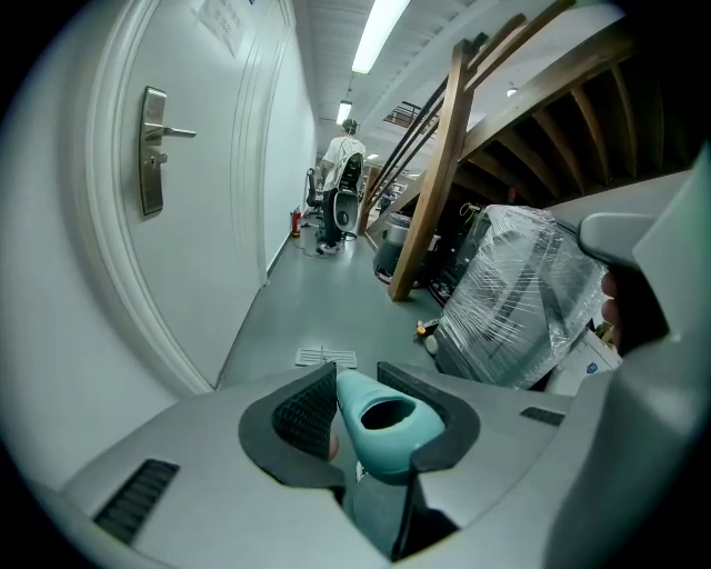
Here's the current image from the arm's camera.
[request] Measure the straight-line distance from the surface at x=301, y=279 to the surface at x=270, y=148. Answer in a sentence.
[reply] distance from the surface at x=301, y=279 to the surface at x=270, y=148 is roughly 1.39 meters
[request] I need the depth offset of the surface at x=301, y=279 relative to the surface at x=270, y=148, please. Answer in a sentence.
[reply] The extra depth of the surface at x=301, y=279 over the surface at x=270, y=148 is 0.69 meters.
[request] Camera-to-surface at x=312, y=346 range? Tell me briefly.
[reply] The depth of the surface at x=312, y=346 is 1.19 meters.
[request] Could you estimate how far the surface at x=449, y=253 is from the camera? Answer in a sentence.
[reply] The camera sees the surface at x=449, y=253 at a depth of 1.90 meters.
[request] Which of the surface at x=283, y=147 and the surface at x=384, y=190 is at the greater distance from the camera? Answer in a sentence.
[reply] Depth comparison of the surface at x=283, y=147 and the surface at x=384, y=190: the farther is the surface at x=384, y=190.
[request] Please tell me the depth of the surface at x=450, y=170 as seen from the camera. Answer in a sentence.
[reply] The surface at x=450, y=170 appears at a camera distance of 1.14 meters.
